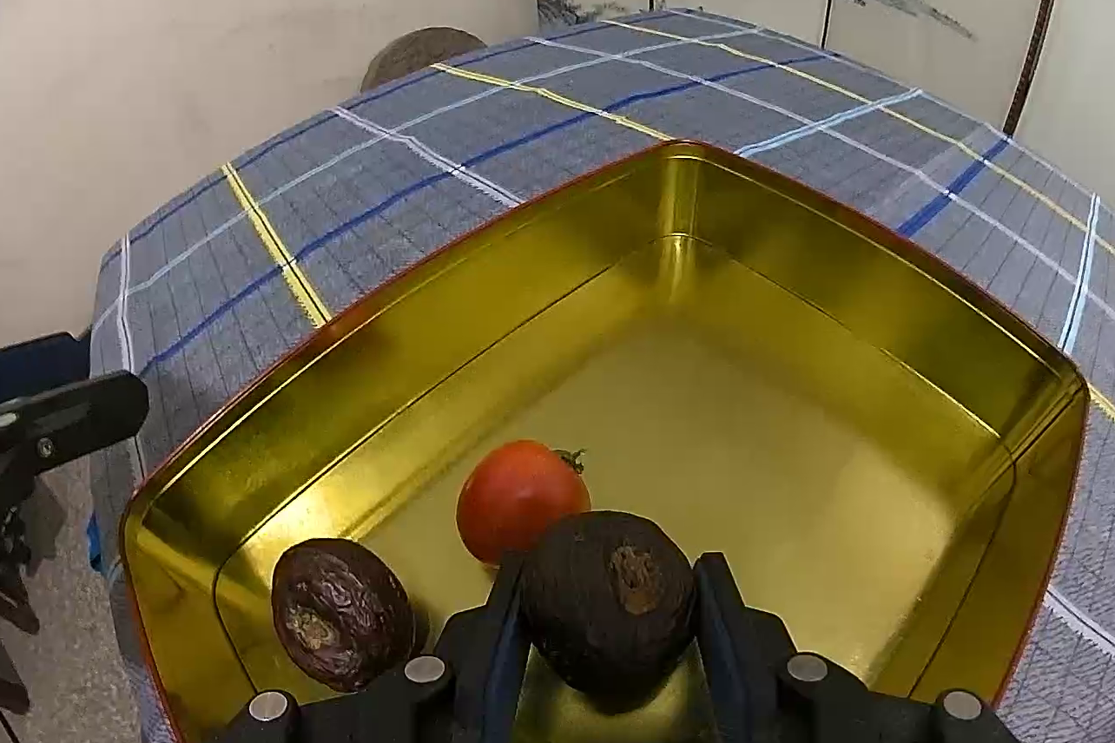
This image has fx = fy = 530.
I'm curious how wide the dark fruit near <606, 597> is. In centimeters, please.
Roughly 3.8cm.
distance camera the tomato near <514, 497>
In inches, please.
Roughly 4.9in.
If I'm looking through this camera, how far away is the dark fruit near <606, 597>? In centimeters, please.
Roughly 9.6cm.
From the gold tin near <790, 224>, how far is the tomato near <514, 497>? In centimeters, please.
Roughly 13.7cm.
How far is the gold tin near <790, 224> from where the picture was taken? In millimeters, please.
Roughly 177mm.
